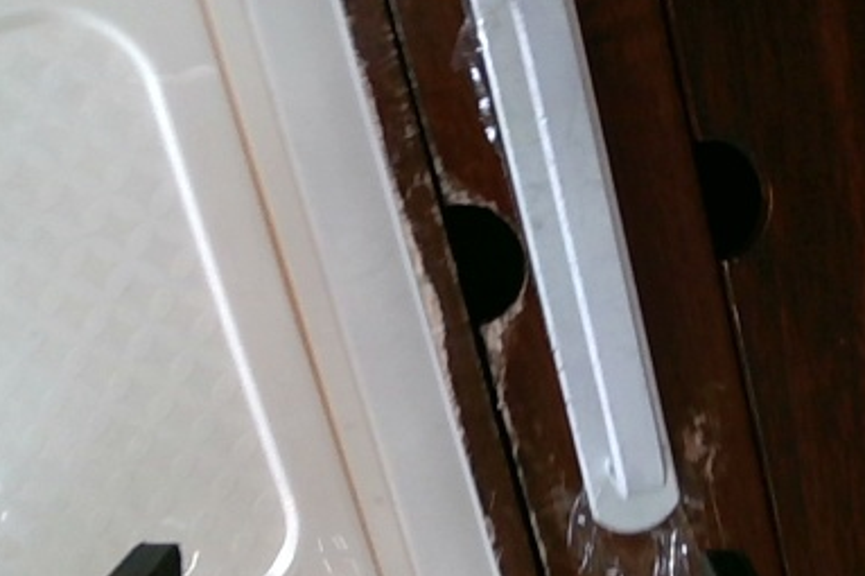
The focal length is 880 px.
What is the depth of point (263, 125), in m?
0.27
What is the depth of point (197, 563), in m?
0.30
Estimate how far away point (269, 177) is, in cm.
27.8
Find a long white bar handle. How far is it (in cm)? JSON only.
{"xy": [561, 202], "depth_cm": 25.2}
